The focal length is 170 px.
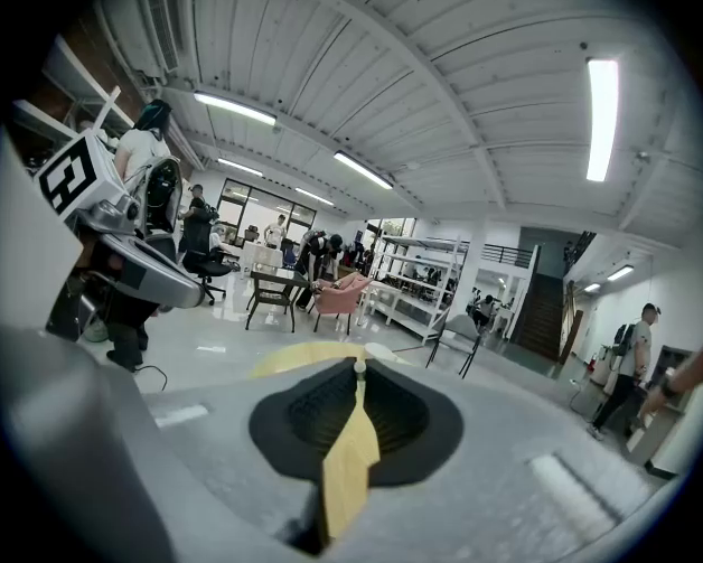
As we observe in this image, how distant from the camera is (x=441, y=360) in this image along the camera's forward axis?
2296 millimetres

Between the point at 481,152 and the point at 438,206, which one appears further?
the point at 438,206

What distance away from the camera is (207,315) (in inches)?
65.84

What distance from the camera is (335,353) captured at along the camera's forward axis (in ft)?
1.87

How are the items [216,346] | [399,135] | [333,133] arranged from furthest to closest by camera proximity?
[333,133] > [399,135] > [216,346]

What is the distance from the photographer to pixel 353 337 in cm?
241.7

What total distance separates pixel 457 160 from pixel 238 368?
3.65 meters

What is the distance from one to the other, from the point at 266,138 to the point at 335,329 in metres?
3.94

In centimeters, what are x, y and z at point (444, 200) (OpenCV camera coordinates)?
(211.6, -182.8, 331.5)

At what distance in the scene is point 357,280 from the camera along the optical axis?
269.8 cm

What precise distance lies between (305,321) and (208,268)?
1531 mm

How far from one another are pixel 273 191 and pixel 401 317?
201.09 inches

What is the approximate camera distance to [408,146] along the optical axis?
2.07 metres

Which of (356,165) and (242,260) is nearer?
(356,165)

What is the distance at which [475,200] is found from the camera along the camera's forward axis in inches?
110.18

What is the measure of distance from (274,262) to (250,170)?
260.5cm

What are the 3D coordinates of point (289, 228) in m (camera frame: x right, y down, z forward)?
(-1.957, -1.643, 5.028)

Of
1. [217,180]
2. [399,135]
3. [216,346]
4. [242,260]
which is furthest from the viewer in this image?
[217,180]

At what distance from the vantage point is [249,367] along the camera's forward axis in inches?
48.39

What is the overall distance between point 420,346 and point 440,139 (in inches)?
125.78

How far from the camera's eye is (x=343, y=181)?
13.148 feet

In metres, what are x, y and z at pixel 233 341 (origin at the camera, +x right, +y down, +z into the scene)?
(-1.172, 0.604, 1.454)
